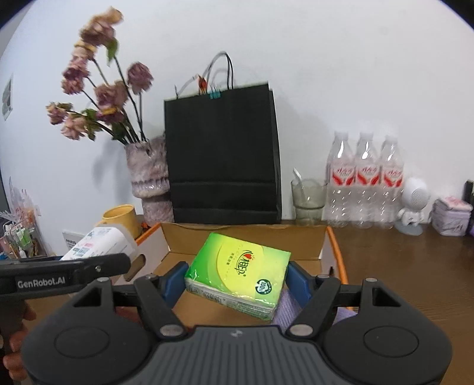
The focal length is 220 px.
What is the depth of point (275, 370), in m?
0.041
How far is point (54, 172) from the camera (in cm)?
83.8
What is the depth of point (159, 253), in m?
0.418
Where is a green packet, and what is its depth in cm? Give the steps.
Location: (239, 274)
Edge pixels: (192, 261), (282, 287)
Span in pixels = sqrt((282 - 192)^2 + (287 - 261)^2) = 94 px
Physical span ≈ 5.8 cm
Depth = focal length * physical span / span in pixels = 220 * 5.8 / 94 = 13.6 cm
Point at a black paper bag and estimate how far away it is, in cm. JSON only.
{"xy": [222, 151], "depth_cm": 44.7}
